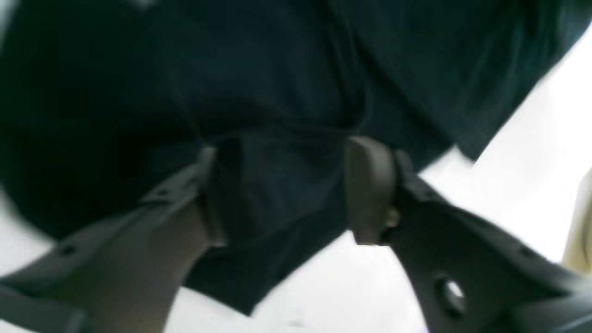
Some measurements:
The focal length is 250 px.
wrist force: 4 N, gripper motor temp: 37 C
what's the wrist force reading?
The wrist force reads 4 N.

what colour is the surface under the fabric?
white or off-white

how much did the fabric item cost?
Can't tell the price from a photo.

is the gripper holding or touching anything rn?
The fingers look to be at the dark fabric, but I can't tell if they have a grip on it.

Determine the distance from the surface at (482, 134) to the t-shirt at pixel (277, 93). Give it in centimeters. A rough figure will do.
17 centimeters

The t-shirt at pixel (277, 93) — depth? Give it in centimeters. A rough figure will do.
17 centimeters

